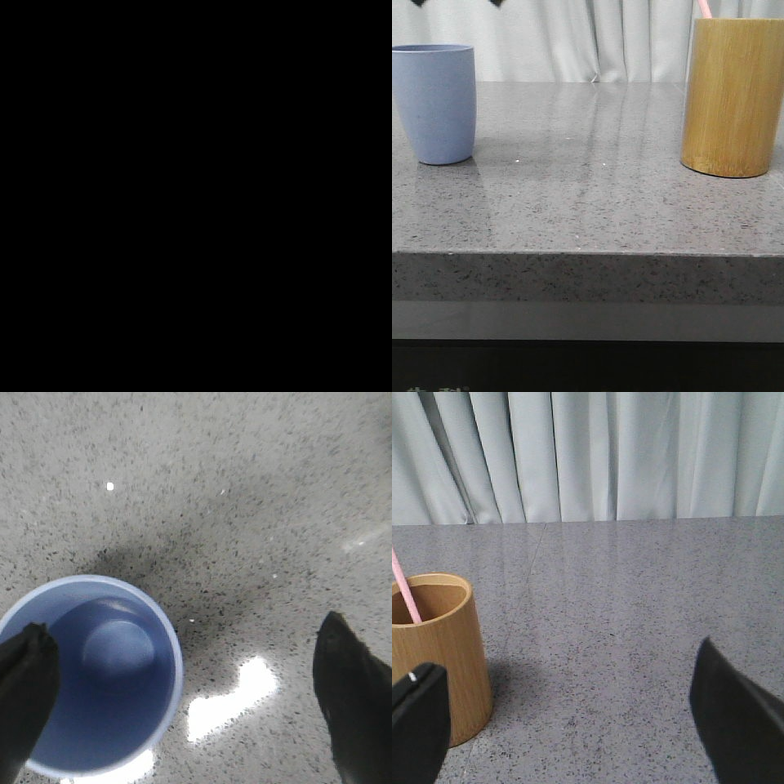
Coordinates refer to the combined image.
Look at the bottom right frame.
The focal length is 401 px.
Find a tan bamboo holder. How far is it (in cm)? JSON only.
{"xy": [434, 649], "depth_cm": 30.0}
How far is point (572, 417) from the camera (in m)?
0.697
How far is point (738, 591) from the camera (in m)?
0.537
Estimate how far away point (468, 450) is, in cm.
73.6
